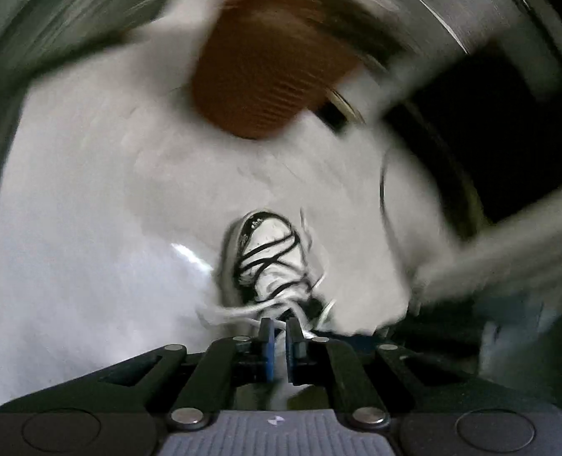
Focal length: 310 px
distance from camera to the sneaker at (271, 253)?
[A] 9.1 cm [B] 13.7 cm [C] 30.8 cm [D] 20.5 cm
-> C
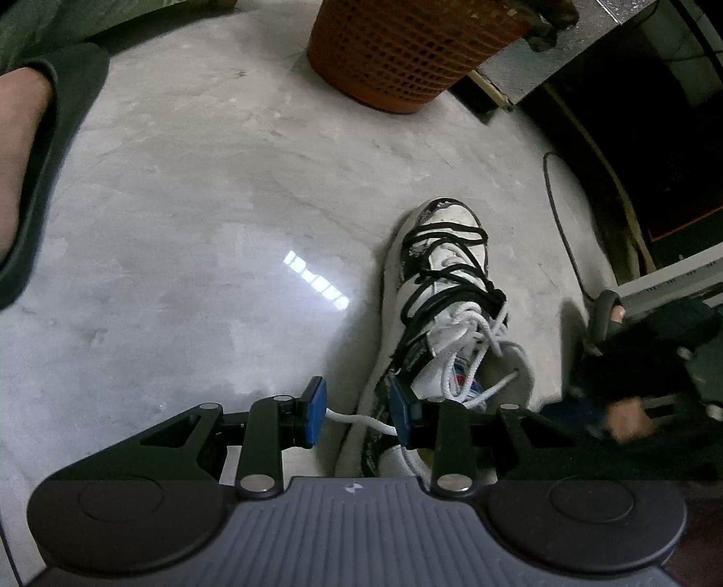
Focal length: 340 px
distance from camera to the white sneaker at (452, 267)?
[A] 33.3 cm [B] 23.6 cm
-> B
